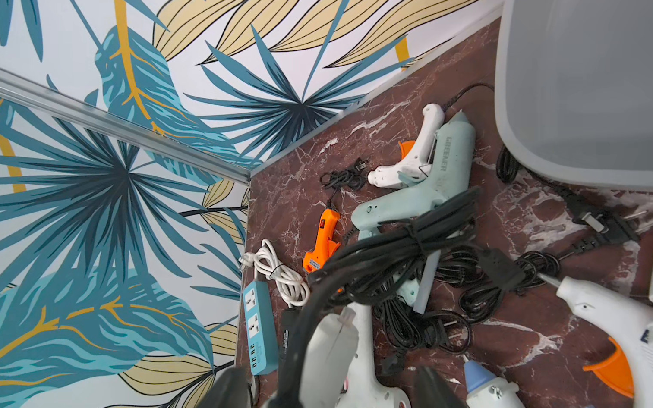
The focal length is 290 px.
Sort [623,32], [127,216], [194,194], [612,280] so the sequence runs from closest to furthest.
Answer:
[612,280]
[623,32]
[127,216]
[194,194]

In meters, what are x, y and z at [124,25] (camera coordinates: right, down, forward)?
(-0.304, -0.250, 0.447)

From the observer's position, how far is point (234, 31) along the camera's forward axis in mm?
454

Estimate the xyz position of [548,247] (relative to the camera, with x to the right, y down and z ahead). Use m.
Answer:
(0.221, 0.041, 0.288)

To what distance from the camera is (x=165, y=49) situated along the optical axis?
19.00 inches

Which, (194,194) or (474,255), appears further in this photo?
(194,194)

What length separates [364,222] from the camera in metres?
0.39

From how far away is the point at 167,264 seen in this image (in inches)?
25.30

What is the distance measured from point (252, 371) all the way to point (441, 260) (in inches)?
15.65

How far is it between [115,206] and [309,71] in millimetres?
469

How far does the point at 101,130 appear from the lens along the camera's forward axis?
2.011ft

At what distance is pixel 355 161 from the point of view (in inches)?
18.51

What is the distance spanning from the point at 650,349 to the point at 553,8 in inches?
12.57

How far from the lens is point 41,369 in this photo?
1.521 feet

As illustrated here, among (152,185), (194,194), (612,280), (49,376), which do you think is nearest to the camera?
(612,280)

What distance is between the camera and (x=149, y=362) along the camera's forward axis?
0.57 m

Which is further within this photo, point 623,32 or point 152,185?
point 152,185

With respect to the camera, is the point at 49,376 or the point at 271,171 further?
the point at 271,171

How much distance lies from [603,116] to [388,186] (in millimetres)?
232

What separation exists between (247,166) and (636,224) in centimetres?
74.3

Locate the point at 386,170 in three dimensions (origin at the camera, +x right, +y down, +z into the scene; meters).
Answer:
(0.087, -0.046, 0.428)

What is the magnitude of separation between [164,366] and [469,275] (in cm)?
60.8

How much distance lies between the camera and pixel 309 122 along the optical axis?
0.64 meters
